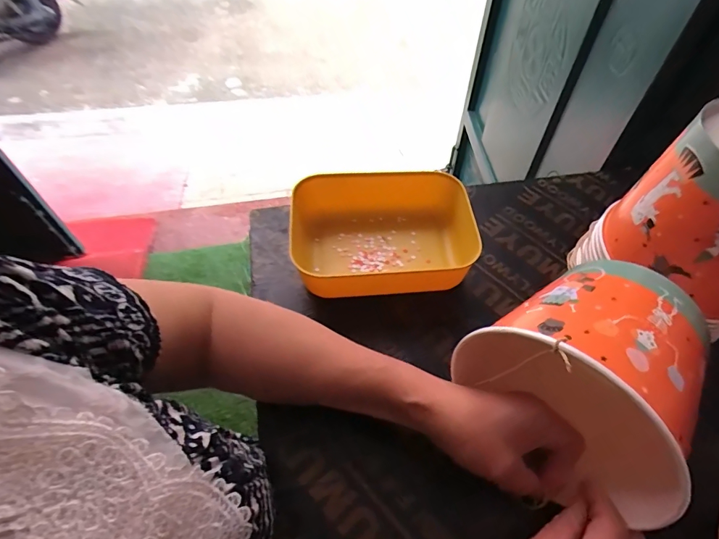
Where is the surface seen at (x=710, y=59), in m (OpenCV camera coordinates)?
(0.440, -0.264, 0.463)

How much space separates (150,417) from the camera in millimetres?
231

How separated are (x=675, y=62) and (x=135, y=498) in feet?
2.181

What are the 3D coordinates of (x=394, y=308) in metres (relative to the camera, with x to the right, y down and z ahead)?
(0.039, 0.041, 0.433)

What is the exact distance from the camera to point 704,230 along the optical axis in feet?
0.971

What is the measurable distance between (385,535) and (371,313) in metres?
0.200

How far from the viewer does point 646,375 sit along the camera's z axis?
0.223 metres

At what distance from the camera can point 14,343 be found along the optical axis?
0.202m

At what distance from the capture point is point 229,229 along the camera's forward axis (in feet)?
5.312

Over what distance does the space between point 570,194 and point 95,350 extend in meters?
0.542

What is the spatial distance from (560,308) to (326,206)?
0.972ft

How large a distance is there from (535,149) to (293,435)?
75.6 centimetres

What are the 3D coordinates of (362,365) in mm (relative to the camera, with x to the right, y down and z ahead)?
(4, 74, 317)

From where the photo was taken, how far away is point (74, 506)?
178 millimetres

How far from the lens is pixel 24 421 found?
6.97 inches

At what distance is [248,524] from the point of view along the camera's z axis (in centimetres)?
23.9

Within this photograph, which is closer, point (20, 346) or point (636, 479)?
point (20, 346)

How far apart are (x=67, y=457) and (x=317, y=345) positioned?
0.176 meters

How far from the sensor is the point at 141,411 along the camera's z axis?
230 mm

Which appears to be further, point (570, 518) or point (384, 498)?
point (384, 498)

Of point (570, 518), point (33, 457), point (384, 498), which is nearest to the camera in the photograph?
point (33, 457)

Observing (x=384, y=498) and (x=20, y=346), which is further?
(x=384, y=498)

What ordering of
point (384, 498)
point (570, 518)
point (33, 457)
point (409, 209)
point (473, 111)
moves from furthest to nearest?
point (473, 111)
point (409, 209)
point (384, 498)
point (570, 518)
point (33, 457)
